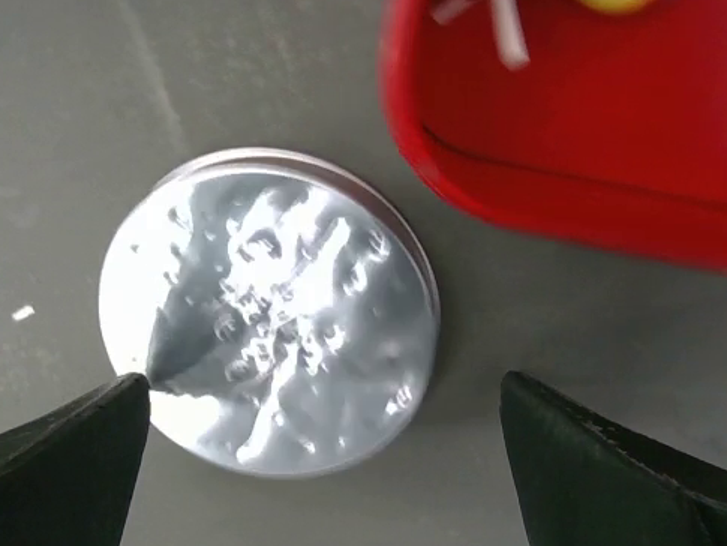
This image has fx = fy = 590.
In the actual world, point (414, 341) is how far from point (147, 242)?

About 6.9 cm apart.

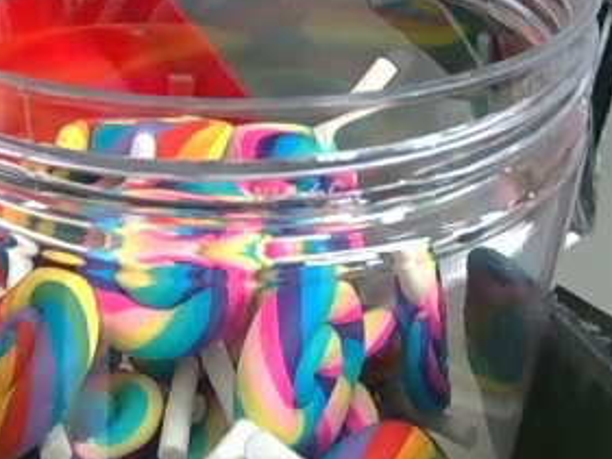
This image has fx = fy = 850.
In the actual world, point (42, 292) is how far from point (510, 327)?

About 5.3 cm apart.

